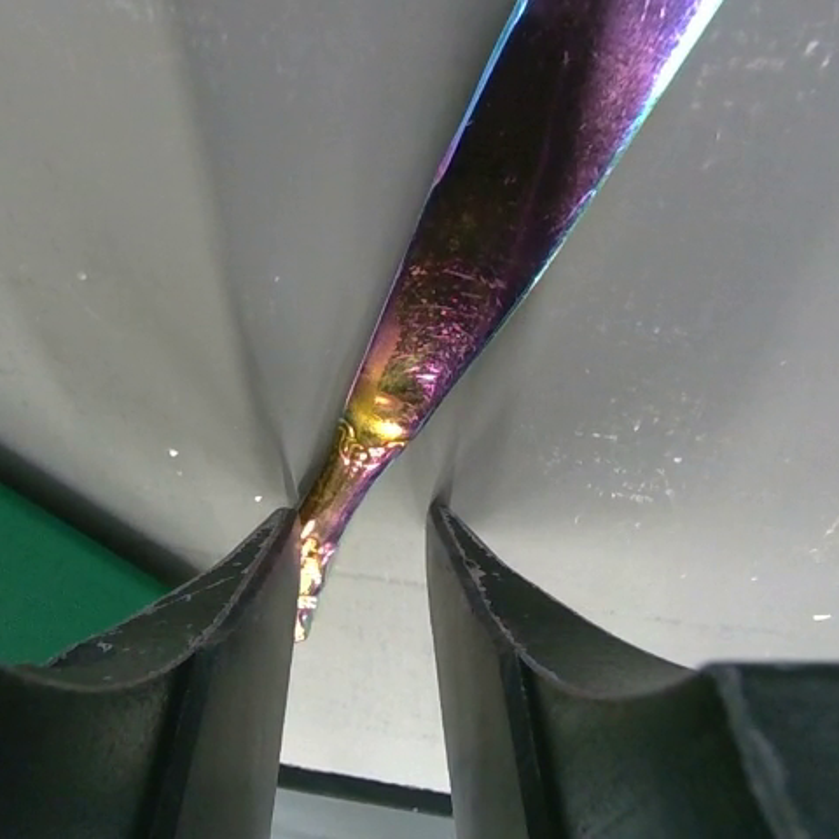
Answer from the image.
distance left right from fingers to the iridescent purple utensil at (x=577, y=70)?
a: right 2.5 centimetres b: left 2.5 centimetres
a: right 2.5 centimetres
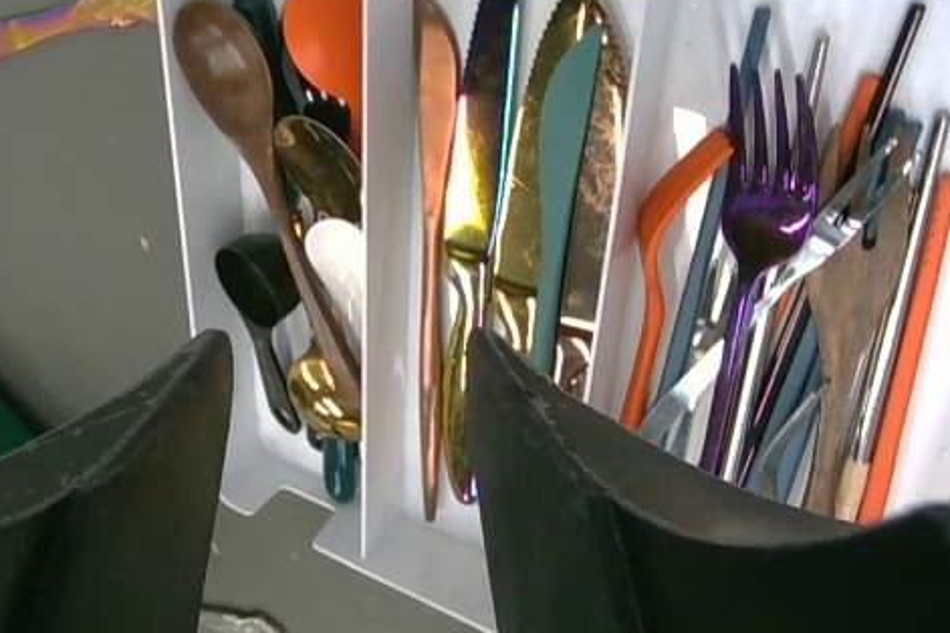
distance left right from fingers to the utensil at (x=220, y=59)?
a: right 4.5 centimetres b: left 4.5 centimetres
b: left 4.5 centimetres
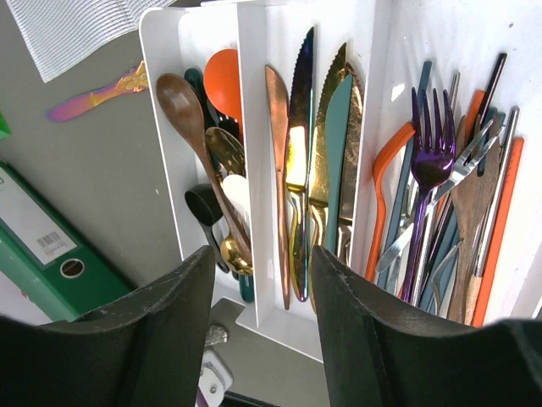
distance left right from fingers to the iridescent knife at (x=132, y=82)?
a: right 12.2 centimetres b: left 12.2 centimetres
b: left 12.2 centimetres
